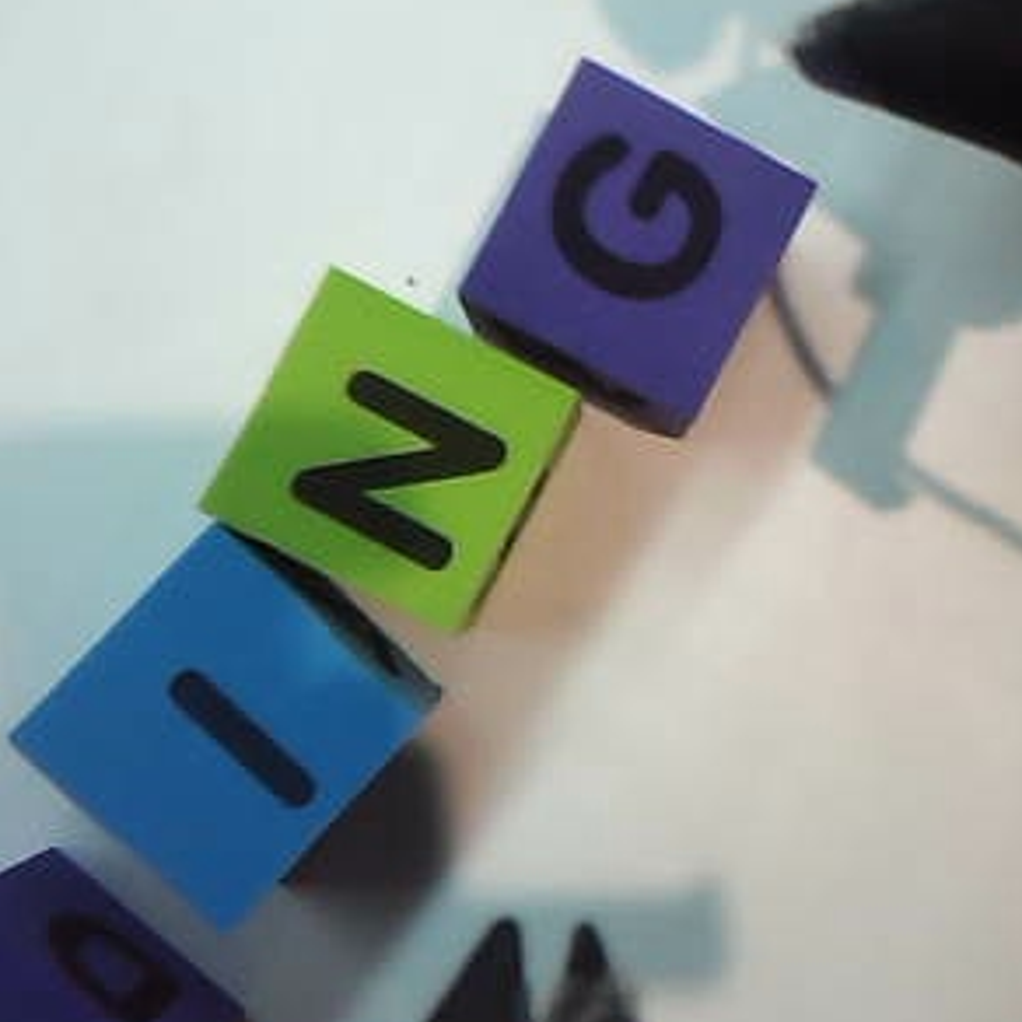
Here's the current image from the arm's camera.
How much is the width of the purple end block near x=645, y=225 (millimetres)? 48
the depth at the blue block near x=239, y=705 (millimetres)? 275
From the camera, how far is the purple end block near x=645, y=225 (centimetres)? 29.0
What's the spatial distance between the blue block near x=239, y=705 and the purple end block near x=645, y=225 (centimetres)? 11.0
